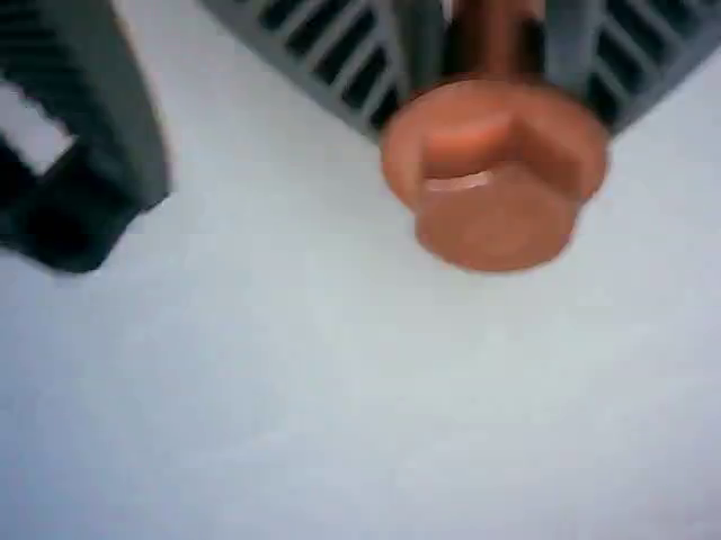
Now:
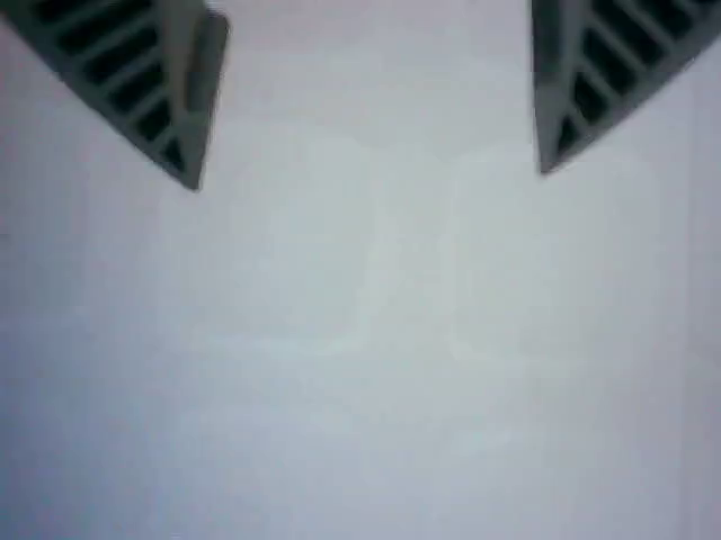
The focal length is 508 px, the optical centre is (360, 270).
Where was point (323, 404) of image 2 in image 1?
out of view
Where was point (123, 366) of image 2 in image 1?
out of view
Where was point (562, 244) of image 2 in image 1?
[312, 361]
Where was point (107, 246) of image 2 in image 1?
out of view
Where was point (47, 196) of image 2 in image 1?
out of view
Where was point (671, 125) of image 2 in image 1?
[366, 239]
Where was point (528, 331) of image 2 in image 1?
[307, 446]
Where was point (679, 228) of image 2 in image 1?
[397, 316]
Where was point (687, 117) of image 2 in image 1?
[375, 230]
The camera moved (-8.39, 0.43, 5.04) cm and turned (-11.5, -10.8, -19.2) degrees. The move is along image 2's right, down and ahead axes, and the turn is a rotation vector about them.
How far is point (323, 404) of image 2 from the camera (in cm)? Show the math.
Same point in image 1: out of view, so can't triangulate
Depth by eye ~ 26.4 cm
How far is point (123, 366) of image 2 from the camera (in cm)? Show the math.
Same point in image 1: out of view, so can't triangulate
Depth by eye ~ 26.9 cm
